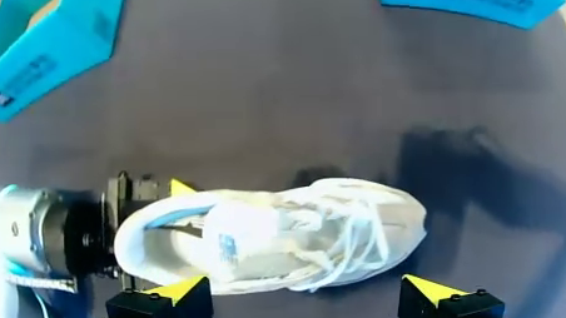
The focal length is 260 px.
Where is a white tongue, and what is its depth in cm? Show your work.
Pixel: (252, 238)
Endpoints: (205, 241), (318, 231)
Span in pixels = √((318 − 205)² + (241 − 231)²) = 113 px
True span ≈ 8.7 cm
Distance from the camera = focal length × true span / span in pixels = 260 × 8.7 / 113 = 20.0 cm
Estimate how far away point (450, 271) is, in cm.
29.4
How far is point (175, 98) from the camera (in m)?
0.284
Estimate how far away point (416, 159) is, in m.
0.298
